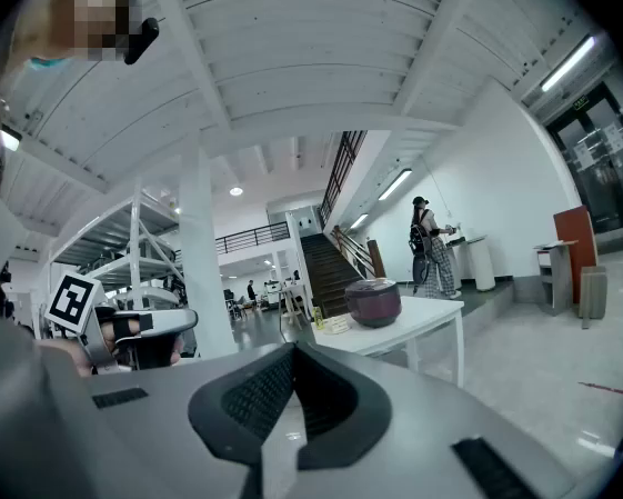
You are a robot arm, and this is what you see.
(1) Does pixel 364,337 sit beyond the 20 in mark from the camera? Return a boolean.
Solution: True
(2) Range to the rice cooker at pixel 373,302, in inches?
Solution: 29.8
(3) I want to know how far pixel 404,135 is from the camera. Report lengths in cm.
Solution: 227.7
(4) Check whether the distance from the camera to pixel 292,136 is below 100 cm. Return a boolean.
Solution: False
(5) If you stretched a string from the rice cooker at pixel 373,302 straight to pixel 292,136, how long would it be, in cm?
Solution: 185.0
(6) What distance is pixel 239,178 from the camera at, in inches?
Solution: 286.7
